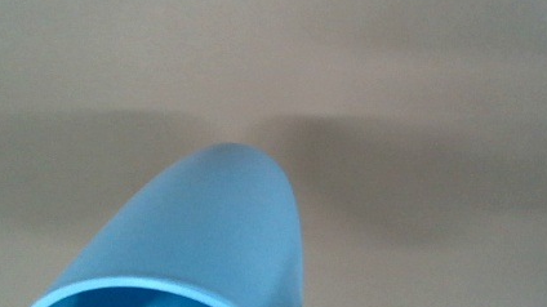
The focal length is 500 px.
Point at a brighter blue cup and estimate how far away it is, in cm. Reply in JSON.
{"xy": [191, 276], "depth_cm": 11.6}
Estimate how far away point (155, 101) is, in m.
0.28
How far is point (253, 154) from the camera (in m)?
0.20
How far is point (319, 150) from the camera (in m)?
0.30
